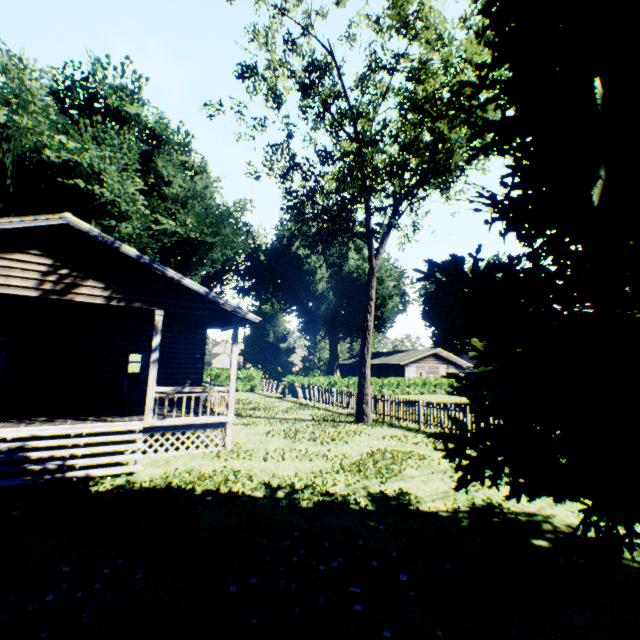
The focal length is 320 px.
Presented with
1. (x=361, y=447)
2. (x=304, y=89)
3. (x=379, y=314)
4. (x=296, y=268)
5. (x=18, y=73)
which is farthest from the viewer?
(x=296, y=268)

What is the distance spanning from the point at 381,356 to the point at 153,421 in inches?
1717

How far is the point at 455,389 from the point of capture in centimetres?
452

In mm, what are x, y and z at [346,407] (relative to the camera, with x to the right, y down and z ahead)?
(1725, 5695, 20828)

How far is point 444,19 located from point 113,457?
18.6 meters

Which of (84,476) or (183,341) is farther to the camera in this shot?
(183,341)

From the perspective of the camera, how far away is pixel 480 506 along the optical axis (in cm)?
692

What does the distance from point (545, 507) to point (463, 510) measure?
194 centimetres

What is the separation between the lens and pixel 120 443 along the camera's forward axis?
11.1m

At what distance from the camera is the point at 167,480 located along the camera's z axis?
7.83 metres

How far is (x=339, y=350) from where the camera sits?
69062mm

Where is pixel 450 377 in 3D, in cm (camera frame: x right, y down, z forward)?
(246, 108, 603)

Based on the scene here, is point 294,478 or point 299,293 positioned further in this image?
point 299,293

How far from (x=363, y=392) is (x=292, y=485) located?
31.2 ft

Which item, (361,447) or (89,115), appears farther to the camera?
(89,115)

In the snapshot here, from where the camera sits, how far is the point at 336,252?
41562 mm

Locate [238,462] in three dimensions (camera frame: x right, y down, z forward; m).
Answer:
(-2.41, 4.21, 9.45)

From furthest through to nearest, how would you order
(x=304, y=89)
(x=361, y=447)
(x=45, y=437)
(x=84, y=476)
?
(x=304, y=89) > (x=361, y=447) > (x=45, y=437) > (x=84, y=476)

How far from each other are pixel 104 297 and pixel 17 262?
209 cm

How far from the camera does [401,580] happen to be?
4414 mm

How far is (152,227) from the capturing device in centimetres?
2877

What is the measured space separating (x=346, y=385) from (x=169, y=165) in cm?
2636

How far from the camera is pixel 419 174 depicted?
62.3 feet
